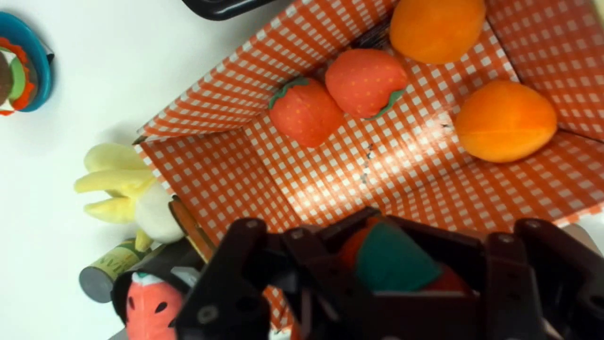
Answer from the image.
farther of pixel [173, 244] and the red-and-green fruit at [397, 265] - Pixel [173, 244]
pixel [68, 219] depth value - 42.1 cm
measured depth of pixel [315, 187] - 31.9 cm
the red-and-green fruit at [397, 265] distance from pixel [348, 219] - 3.7 cm
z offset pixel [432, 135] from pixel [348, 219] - 14.3 cm
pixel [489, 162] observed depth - 25.9 cm
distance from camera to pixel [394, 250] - 10.7 cm
